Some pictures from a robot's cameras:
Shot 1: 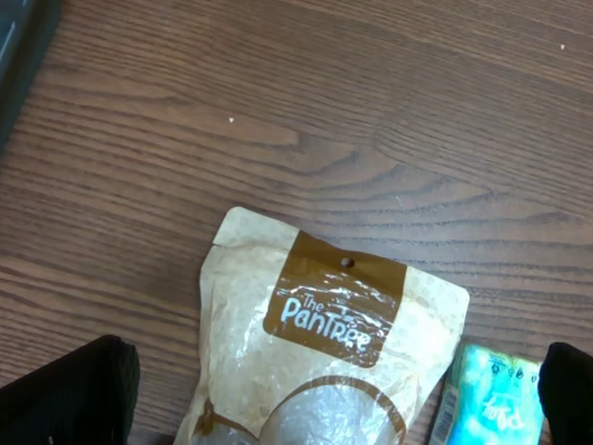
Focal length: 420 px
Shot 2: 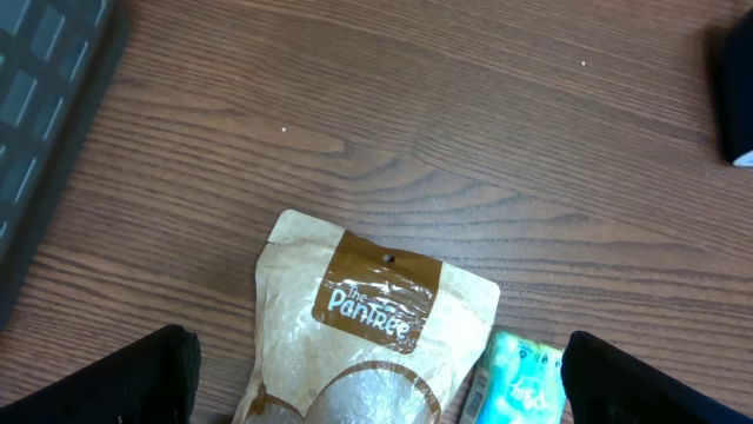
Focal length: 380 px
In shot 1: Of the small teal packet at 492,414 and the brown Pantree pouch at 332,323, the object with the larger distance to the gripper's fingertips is the small teal packet.
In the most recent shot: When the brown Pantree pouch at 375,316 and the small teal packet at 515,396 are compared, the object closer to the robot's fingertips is the brown Pantree pouch.
